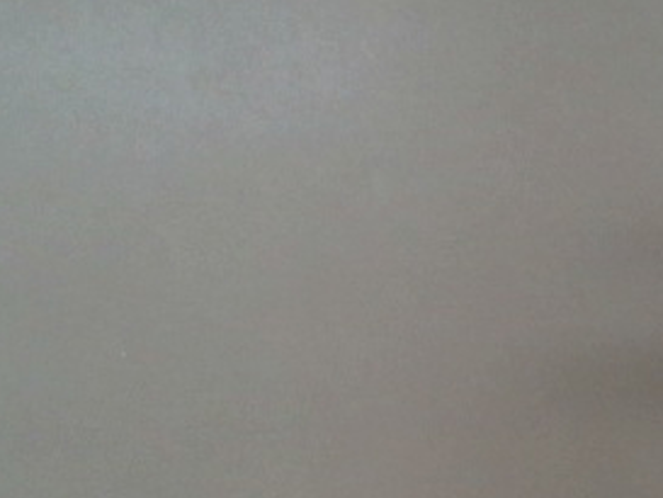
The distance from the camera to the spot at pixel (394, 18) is 60.6cm.
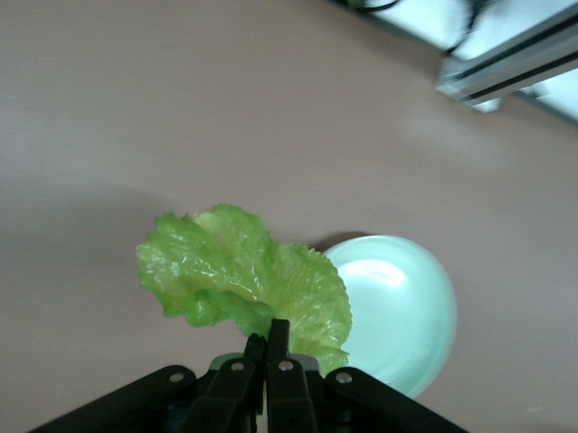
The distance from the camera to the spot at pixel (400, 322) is 40.5cm.
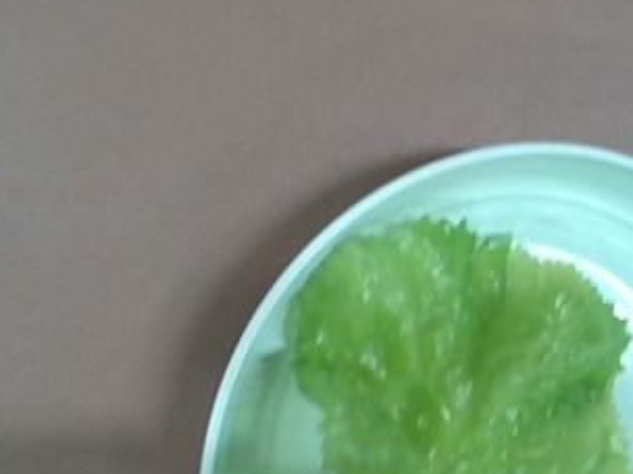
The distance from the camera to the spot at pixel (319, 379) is 22.2cm.
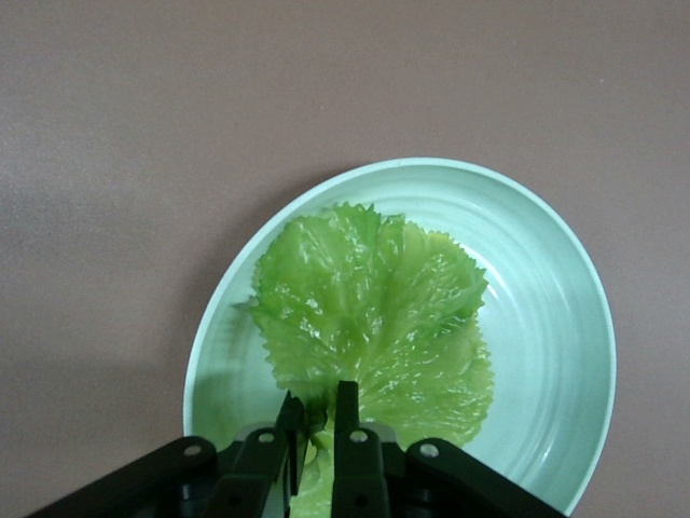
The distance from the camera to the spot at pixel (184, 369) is 17.3cm.
